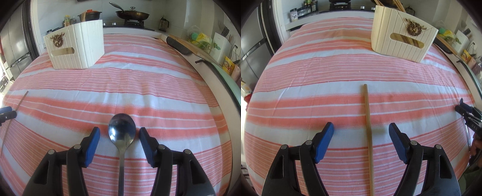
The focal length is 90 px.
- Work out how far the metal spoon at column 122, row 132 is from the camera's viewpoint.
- 0.110 m
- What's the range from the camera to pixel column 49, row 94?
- 0.165 m
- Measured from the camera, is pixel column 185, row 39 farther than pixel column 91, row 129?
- Yes
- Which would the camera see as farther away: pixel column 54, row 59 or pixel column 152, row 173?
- Pixel column 54, row 59
